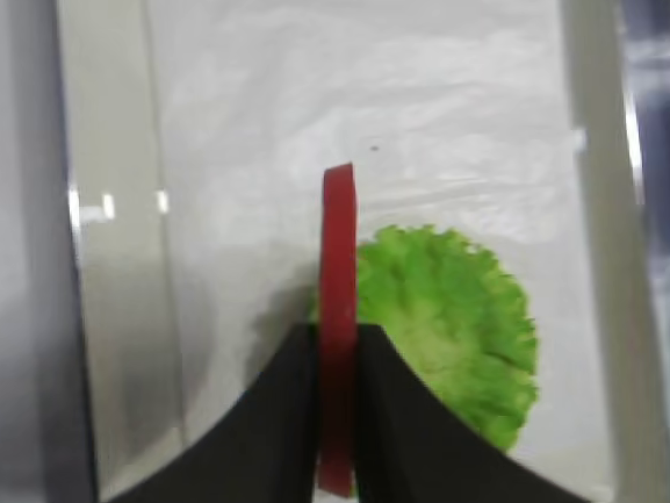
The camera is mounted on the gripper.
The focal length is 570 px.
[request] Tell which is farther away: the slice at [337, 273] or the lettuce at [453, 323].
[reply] I'd go with the lettuce.
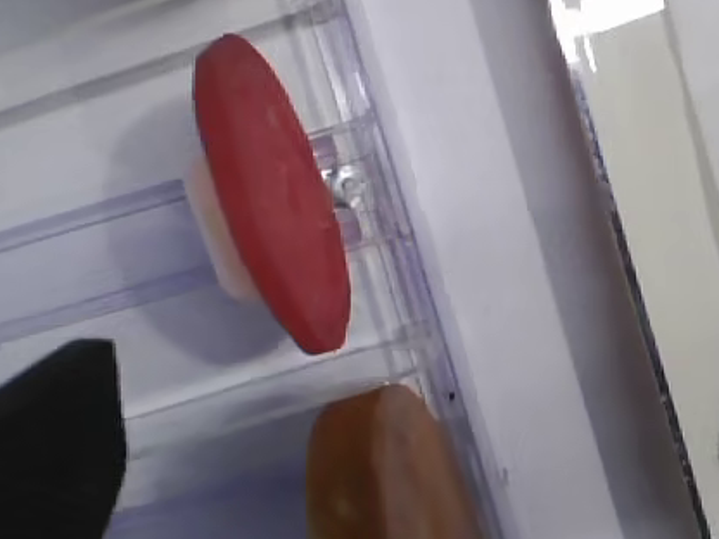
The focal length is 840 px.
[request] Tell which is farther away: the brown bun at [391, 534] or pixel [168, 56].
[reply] I'd go with pixel [168, 56].
